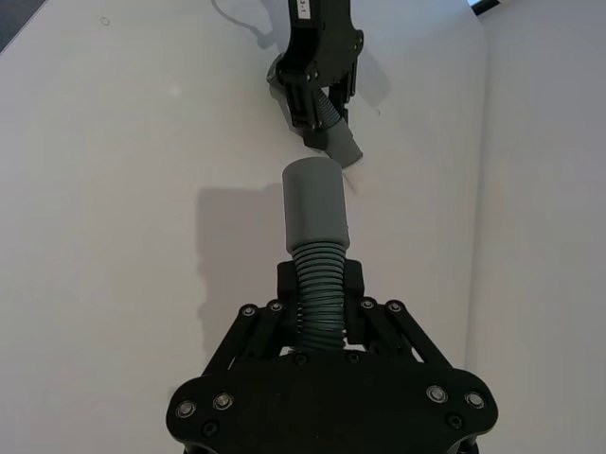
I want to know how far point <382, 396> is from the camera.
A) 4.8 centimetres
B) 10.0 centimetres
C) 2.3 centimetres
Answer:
B
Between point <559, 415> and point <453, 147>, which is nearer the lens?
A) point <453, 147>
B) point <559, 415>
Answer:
B
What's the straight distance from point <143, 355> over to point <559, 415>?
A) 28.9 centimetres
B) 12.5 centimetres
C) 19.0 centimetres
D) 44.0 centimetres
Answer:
D
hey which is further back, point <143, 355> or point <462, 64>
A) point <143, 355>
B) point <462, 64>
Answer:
B
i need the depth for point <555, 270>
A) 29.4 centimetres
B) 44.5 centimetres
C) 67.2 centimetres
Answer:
B
